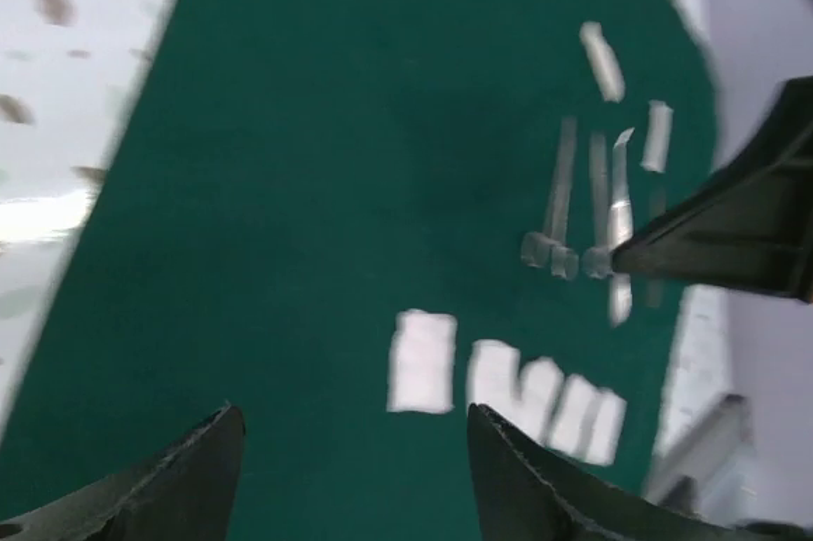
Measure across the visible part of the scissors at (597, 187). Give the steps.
Real size ≈ 13.2 cm
Endpoints: (597, 133), (597, 278)
Size in the image = 278 − 133 = 145 px
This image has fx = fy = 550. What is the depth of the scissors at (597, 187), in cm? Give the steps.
Distance from the camera = focal length × real size ÷ size in the image = 550 × 13.2 ÷ 145 = 50.1 cm
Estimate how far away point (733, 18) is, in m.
0.634
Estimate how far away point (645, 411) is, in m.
0.581
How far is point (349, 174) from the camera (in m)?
0.332
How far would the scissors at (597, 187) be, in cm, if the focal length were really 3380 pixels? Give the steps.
Distance from the camera = focal length × real size ÷ size in the image = 3380 × 13.2 ÷ 145 = 307.7 cm
